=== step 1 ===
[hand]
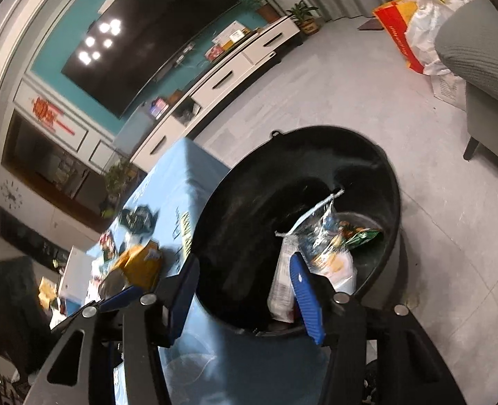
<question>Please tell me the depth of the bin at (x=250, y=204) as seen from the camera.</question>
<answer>Approx. 29.6 cm.</answer>
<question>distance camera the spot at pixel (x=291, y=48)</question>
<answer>Approx. 165.5 cm.</answer>
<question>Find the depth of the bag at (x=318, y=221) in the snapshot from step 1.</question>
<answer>Approx. 27.9 cm.</answer>
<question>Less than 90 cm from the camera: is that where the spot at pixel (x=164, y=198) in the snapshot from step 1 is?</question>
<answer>Yes.</answer>
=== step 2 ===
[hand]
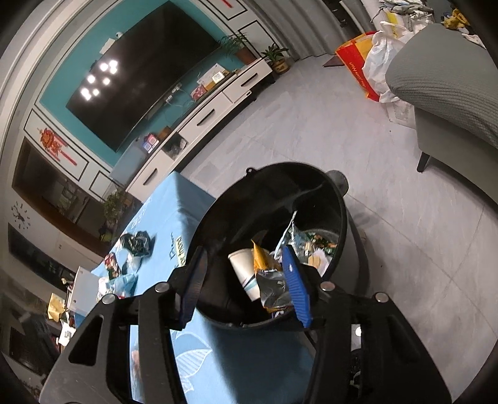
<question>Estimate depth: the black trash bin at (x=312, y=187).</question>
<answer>Approx. 25.9 cm.</answer>
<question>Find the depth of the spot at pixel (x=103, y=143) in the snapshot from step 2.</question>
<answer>Approx. 164.4 cm.</answer>
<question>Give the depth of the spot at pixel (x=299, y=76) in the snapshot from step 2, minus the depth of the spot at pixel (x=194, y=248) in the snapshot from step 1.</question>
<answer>131.5 cm.</answer>
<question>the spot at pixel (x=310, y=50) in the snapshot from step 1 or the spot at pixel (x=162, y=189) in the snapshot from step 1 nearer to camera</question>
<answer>The spot at pixel (x=162, y=189) in the snapshot from step 1.</answer>
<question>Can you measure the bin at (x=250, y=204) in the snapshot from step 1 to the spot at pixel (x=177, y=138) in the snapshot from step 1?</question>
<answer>Approx. 174.5 cm.</answer>
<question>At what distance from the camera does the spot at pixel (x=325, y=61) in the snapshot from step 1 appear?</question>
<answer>Approx. 115.0 cm.</answer>
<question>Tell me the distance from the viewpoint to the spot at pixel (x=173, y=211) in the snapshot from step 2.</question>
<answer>Approx. 41.2 cm.</answer>
